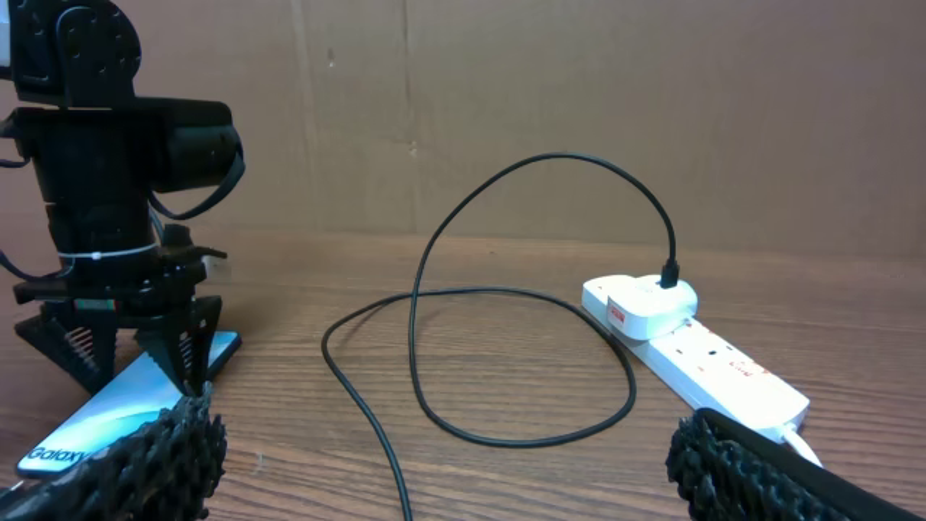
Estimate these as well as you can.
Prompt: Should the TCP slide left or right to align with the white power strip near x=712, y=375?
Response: right

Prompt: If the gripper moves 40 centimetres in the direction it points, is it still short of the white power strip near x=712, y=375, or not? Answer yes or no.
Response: no

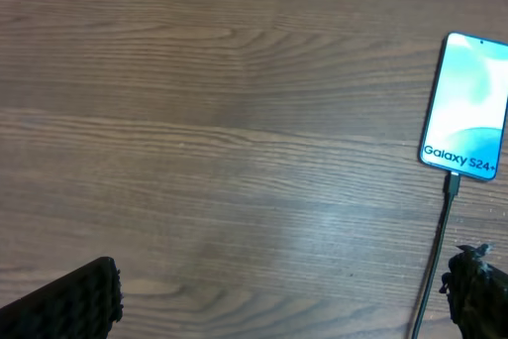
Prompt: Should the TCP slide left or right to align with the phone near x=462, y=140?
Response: right

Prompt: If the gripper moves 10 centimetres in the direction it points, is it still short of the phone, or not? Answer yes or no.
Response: yes

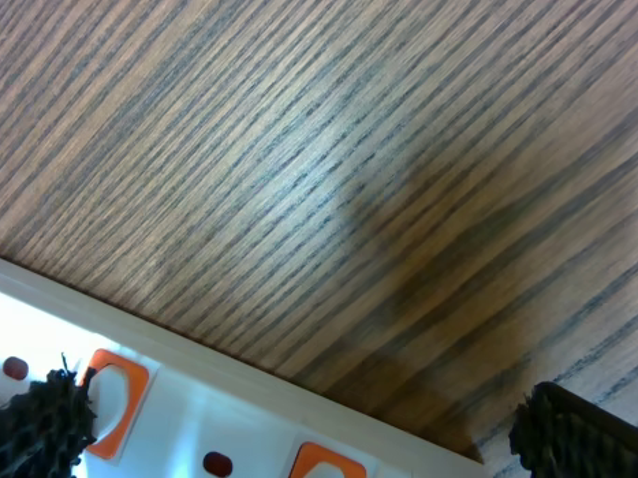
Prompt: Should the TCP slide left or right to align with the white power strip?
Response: left

